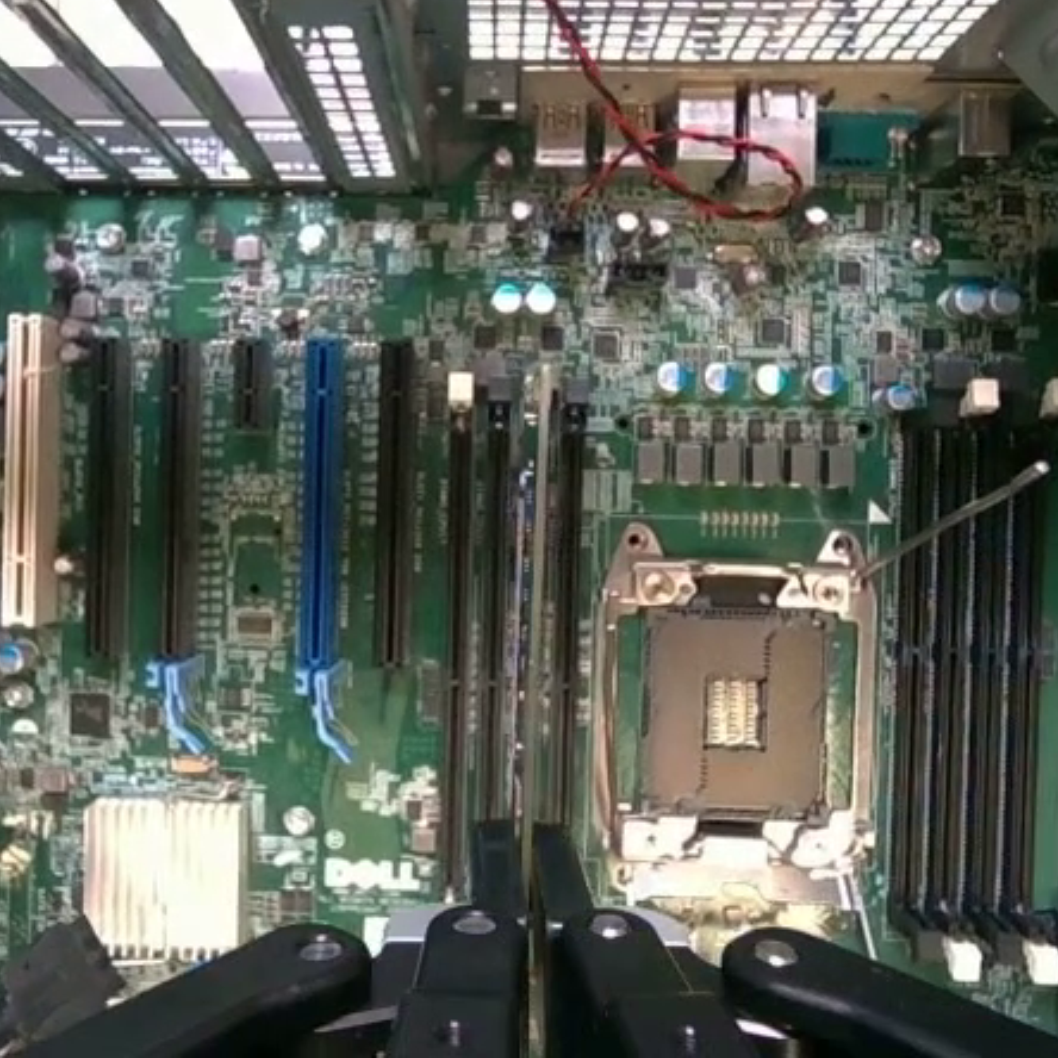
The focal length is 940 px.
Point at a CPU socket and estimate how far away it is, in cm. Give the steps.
Position in the image: (737, 713)
Edge pixels: (728, 883), (740, 562)
Apparent size = sqrt((740 - 728)^2 + (883 - 562)^2) = 321 px
True size ≈ 8.8 cm
Depth = focal length * true size / apparent size = 940 * 8.8 / 321 = 25.8 cm
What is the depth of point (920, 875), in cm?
25.8
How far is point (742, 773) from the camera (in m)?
0.260
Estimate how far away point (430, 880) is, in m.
0.266
